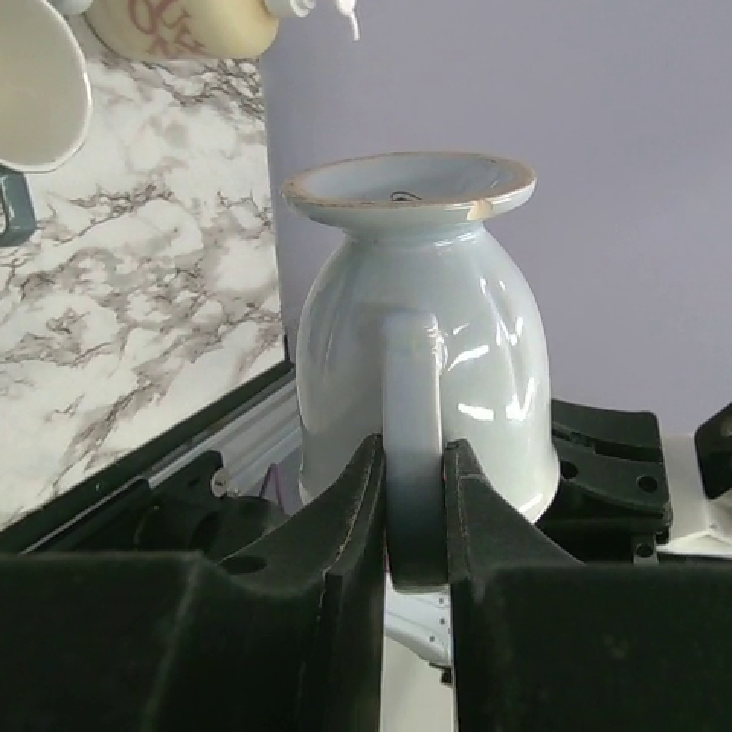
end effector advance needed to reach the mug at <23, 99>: 0.207 m
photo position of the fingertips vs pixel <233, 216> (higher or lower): lower
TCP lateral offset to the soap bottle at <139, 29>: 0.205 m to the left
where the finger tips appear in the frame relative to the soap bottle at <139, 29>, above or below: below
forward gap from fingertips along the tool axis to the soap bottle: 0.362 m
